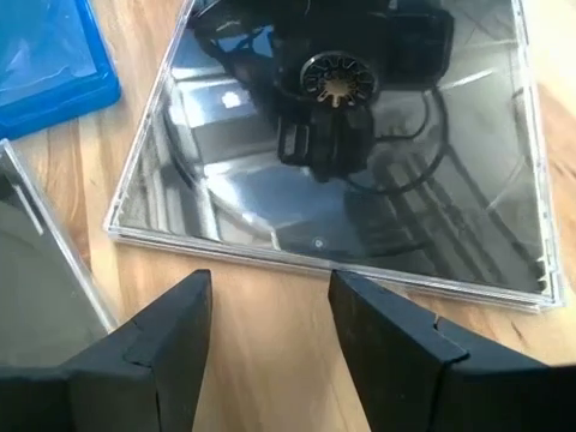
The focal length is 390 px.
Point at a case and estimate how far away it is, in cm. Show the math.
Pixel: (337, 150)
Edge pixels: (153, 93), (544, 158)
Size in pixels = √((544 − 153)² + (158 − 93)²) = 396 px
True size ≈ 14.9 cm
Depth = focal length × true size ÷ size in pixels = 390 × 14.9 ÷ 396 = 14.7 cm
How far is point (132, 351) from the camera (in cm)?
6.2
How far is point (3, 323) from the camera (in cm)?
12.3
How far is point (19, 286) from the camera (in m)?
0.13
